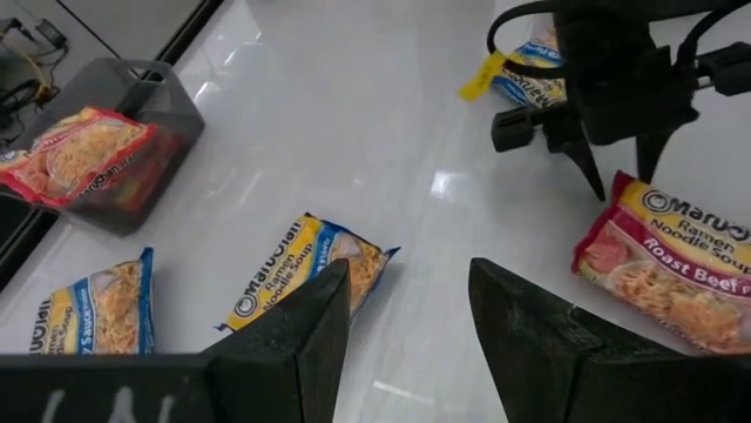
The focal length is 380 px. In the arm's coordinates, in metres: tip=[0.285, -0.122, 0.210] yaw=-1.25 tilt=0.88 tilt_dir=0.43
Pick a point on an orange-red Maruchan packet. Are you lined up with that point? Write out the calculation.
Orange-red Maruchan packet: at (663, 253)
Where the gripper would land if lowered vertically: (430, 377)
Error right in the picture ≈ 0.176 m
Error up in the picture ≈ 0.075 m
Picture right, in the arm's axes = (cos(yaw), sin(yaw)) = (cos(-1.25), sin(-1.25)) = (0.315, -0.949)
Picture up, in the arm's axes = (-sin(yaw), cos(yaw)) = (0.949, 0.315)
Move = error right · picture right + error up · picture up = 0.176 · (0.315, -0.949) + 0.075 · (0.949, 0.315) = (0.127, -0.143) m
Target = tip + move = (0.285, -0.122) + (0.127, -0.143) = (0.412, -0.265) m
Length of the move = √(0.127² + (-0.143)²) = 0.191 m
Lined up (within 0.02 m)? 0.191 ≥ 0.02, so no
